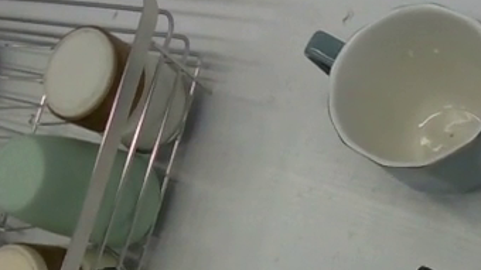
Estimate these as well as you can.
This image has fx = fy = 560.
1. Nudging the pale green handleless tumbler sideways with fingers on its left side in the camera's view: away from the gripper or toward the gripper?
toward the gripper
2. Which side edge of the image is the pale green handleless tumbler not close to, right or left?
right
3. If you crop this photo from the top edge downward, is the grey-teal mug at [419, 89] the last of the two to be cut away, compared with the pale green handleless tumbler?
no
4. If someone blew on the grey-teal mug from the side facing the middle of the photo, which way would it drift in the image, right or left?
right
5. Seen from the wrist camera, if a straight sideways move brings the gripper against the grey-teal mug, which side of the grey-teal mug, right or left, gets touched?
left
